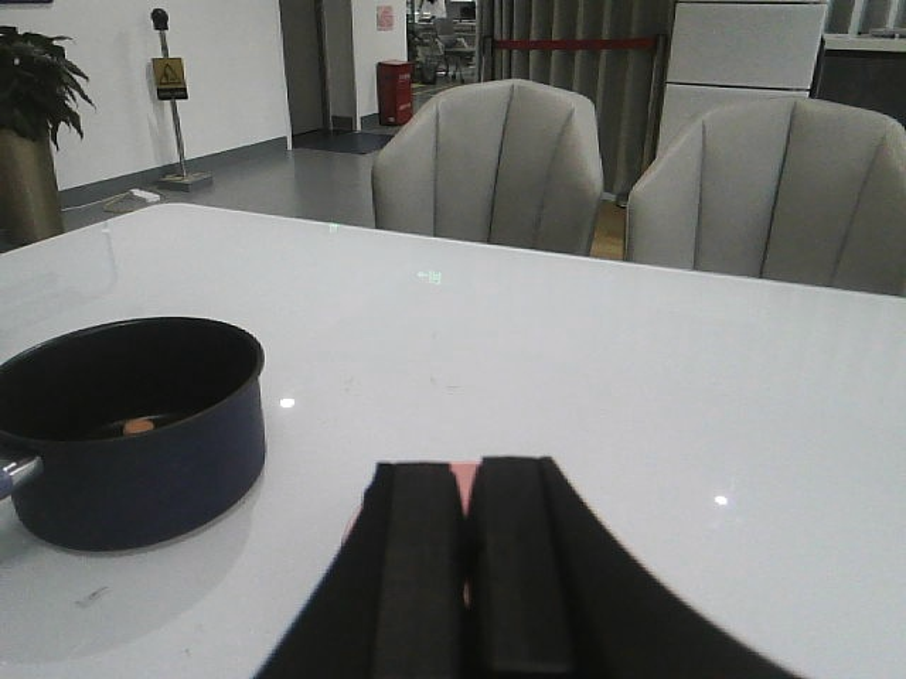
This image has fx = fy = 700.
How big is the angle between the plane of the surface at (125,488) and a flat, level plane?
83 deg
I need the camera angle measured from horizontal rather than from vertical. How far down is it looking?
26 deg
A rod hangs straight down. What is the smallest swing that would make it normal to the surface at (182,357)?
88 deg
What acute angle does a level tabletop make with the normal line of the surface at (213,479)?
6 deg
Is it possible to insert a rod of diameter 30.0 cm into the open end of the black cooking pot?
no
